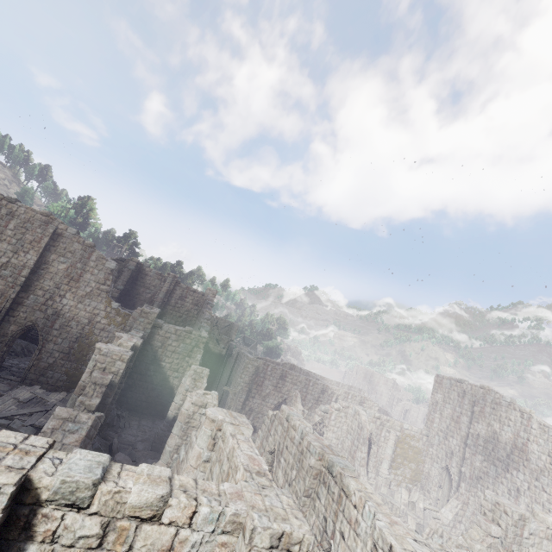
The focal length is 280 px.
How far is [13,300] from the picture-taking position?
1992cm

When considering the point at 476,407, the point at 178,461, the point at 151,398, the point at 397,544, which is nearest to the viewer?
the point at 397,544

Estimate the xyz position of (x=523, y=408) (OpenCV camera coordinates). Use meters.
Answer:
(19.93, 10.64, 22.19)

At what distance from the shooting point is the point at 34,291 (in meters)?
20.6

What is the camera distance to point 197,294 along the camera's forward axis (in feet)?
110

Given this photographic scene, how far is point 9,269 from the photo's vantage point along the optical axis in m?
19.9

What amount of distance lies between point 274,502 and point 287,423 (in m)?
9.55

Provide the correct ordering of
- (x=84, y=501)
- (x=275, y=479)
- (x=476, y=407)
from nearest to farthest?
(x=84, y=501) < (x=275, y=479) < (x=476, y=407)

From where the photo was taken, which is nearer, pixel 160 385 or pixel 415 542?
pixel 415 542

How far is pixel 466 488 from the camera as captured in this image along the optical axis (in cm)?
2319

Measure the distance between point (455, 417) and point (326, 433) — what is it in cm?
1302

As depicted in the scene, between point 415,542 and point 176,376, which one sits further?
point 176,376

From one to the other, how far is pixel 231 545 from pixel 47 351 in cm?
2242

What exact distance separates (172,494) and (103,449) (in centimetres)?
1382

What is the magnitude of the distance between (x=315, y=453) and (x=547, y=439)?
2133 centimetres

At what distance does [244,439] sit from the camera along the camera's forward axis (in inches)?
336

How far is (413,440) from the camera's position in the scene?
27.8m

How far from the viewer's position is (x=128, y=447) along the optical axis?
17.0m

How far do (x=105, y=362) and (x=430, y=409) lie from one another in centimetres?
3135

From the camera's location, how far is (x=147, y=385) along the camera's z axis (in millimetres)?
22594

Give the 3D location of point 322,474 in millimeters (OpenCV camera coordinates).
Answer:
(1727, 7439, 10328)

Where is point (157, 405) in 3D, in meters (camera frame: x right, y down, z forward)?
(-9.75, 10.67, 22.69)

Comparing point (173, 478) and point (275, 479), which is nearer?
point (173, 478)
